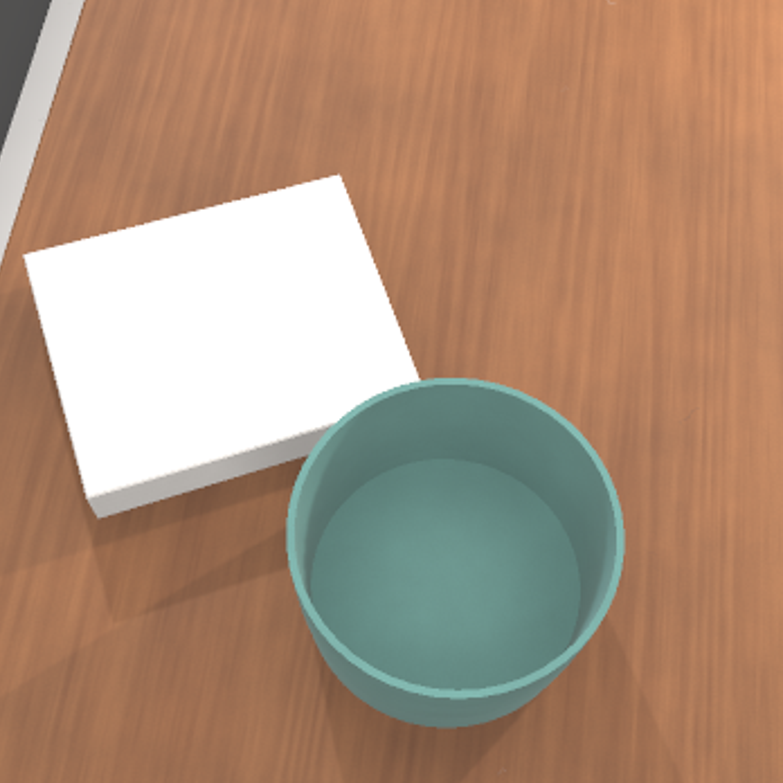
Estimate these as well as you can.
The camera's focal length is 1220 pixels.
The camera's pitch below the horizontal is 64 degrees.
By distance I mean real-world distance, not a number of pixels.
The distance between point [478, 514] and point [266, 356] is 0.100 meters.
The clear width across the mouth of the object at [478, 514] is 0.105 meters.
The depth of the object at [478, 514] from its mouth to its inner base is 0.059 meters.
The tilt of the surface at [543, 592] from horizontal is 0 degrees.
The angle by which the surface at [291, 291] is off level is 0 degrees.
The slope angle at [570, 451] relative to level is 88 degrees.
